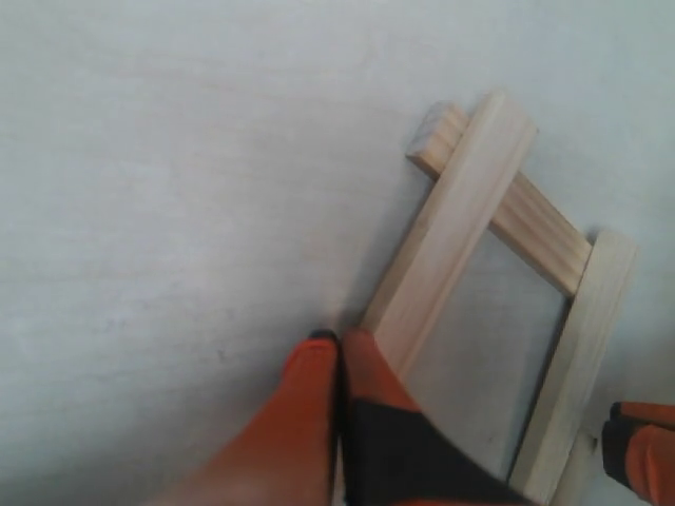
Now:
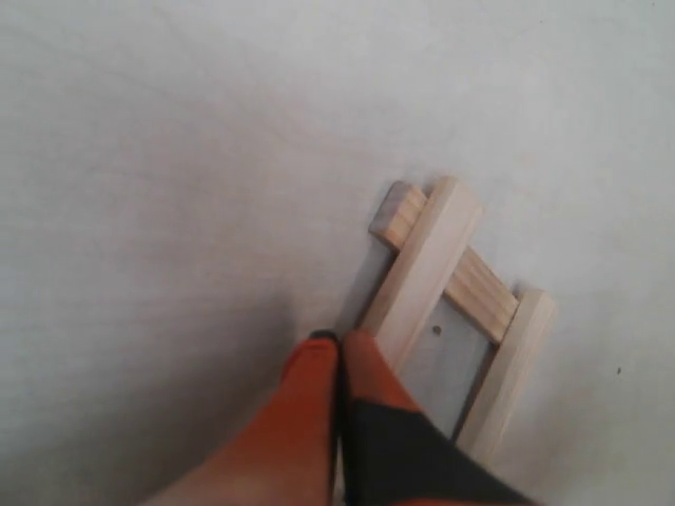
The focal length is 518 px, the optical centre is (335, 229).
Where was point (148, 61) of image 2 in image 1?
out of view
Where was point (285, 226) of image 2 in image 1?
[93, 168]
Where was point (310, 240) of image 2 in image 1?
[142, 189]
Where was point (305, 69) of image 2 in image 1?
out of view
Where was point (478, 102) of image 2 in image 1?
[415, 17]
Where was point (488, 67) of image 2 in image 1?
out of view
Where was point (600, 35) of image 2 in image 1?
out of view
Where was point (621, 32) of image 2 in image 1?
out of view
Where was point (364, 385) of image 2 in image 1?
on the gripper
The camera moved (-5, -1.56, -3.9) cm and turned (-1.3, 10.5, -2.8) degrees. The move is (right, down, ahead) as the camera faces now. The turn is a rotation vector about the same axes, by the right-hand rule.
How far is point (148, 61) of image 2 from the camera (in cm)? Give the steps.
In image 1: out of view, so can't triangulate
Estimated depth ≈ 10.0 cm
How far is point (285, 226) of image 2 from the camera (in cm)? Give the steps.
In image 1: (93, 168)
Lens distortion: small
With the camera's turn undone = (93, 168) rotated by (1.3, -10.5, 2.8) degrees = (-32, 133)
Disparity in x = -32 − 285 = -317 px
Pixels from centre = -32 − 335 = -367 px
Depth = (focal length × move right − pixels from centre × move ahead) / disparity = (518 × (-5) − (-367) × (-3.9)) / (-317) = (-2590 − 1431.3) / (-317) = -4021.3 / (-317) = 12.7 cm
